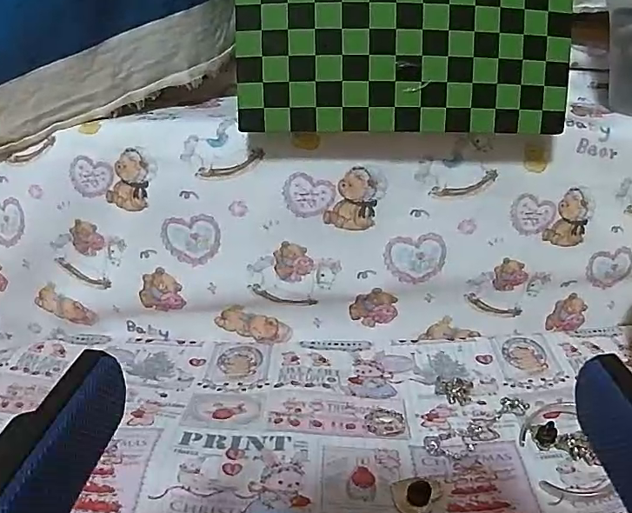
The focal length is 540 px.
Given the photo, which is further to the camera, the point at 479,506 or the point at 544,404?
the point at 544,404

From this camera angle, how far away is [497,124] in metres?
0.26

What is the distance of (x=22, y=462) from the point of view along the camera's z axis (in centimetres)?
7.2

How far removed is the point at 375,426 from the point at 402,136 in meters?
0.15

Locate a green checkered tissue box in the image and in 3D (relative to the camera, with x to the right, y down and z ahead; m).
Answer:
(406, 12), at (0.043, -0.116, 0.234)

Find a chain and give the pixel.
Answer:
(471, 434)

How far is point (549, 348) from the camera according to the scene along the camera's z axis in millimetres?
312

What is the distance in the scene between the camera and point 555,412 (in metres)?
0.26

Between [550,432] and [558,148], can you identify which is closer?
[550,432]

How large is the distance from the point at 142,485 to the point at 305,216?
0.553ft

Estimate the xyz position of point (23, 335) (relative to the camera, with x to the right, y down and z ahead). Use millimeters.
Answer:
(-206, 60, 335)

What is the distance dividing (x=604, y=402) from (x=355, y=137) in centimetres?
21.6

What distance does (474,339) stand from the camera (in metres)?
0.33

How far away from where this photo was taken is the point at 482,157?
0.937 feet

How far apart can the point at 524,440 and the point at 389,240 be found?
0.443 feet

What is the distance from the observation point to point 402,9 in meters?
0.23

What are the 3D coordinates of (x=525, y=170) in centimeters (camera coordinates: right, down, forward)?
(12.0, -4.8, 28.7)

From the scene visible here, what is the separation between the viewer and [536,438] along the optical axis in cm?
24.3

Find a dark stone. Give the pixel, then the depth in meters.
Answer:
(419,495), 0.214 meters

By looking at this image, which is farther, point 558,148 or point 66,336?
point 66,336
